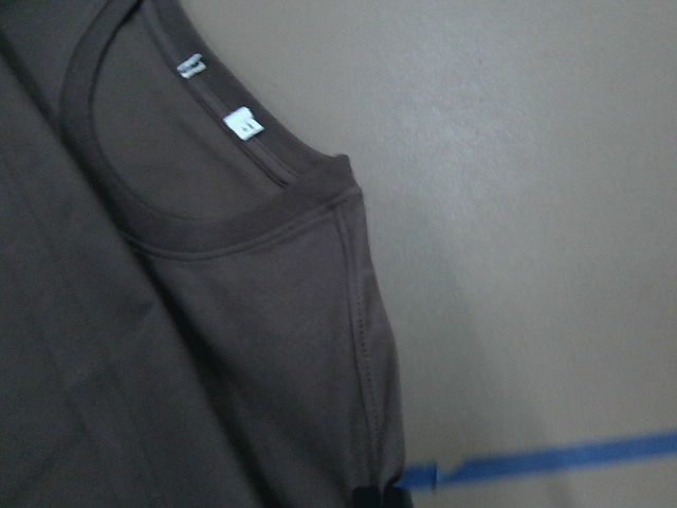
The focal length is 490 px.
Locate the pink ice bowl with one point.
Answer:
Not in this picture
Point to the collar, then give the depth in m.
Answer:
(212, 228), 0.247 metres
